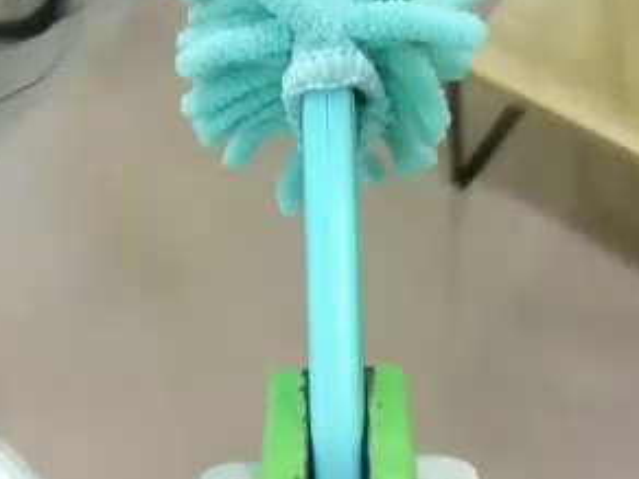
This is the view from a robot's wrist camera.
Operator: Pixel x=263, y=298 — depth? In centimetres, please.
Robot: 62.7
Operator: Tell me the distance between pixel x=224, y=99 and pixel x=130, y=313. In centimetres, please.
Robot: 52.4
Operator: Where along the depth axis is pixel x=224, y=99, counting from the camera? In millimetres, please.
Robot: 145
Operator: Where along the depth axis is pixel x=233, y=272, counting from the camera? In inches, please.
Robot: 25.3
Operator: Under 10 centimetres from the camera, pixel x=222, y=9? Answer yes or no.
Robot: no
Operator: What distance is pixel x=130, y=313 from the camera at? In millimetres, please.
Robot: 643
